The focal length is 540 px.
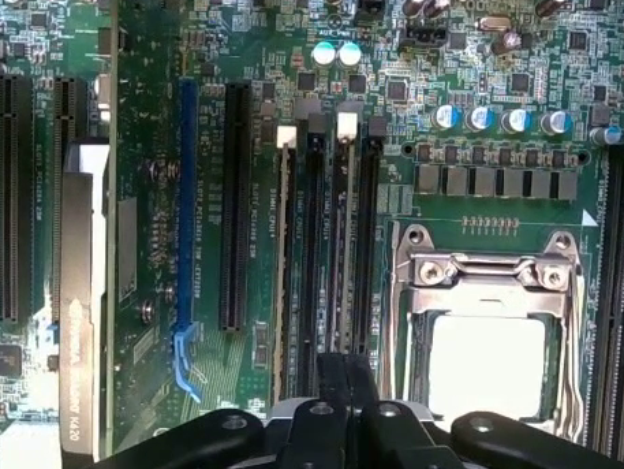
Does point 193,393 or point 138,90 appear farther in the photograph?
point 193,393

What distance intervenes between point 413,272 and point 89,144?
0.398 ft

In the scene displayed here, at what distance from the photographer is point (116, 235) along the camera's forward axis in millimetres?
133

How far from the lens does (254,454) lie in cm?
10.1

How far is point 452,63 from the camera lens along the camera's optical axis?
19.6 cm

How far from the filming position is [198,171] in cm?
19.9

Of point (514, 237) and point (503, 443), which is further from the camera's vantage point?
point (514, 237)

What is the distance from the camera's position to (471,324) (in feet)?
0.67

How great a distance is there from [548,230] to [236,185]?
119 millimetres

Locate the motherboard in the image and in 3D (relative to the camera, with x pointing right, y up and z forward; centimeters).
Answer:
[522, 90], at (7.8, 5.3, 19.8)

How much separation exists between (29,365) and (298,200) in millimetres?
122

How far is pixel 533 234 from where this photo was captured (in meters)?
0.20

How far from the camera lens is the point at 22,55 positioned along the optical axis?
0.19 meters

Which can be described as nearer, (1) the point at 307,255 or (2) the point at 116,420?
(2) the point at 116,420

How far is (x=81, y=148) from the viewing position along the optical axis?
13.4 centimetres

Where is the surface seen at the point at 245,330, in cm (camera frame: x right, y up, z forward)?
(-2.6, -3.6, 20.7)

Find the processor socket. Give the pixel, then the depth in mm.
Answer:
(488, 349), 204 mm

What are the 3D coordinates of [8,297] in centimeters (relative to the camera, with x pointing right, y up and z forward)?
(-11.1, -2.3, 19.5)

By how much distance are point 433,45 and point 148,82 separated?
102mm
